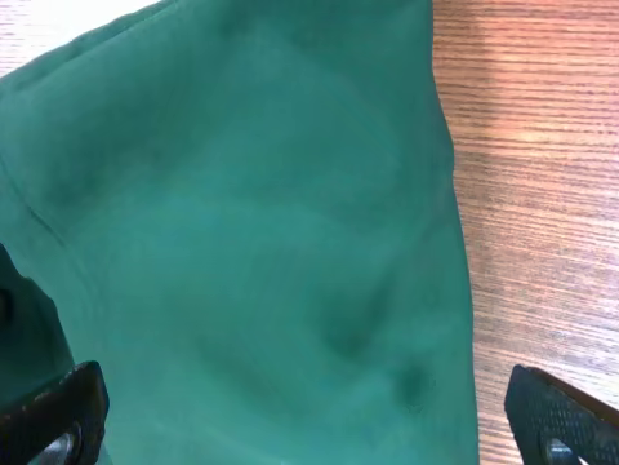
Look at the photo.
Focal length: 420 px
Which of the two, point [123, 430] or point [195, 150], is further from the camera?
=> point [123, 430]
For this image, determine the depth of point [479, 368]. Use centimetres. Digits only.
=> 19.1
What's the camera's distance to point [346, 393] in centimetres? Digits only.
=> 20.1
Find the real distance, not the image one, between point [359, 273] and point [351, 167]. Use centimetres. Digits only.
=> 4.7
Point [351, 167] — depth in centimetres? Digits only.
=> 17.7
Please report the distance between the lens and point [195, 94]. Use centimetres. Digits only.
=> 18.6
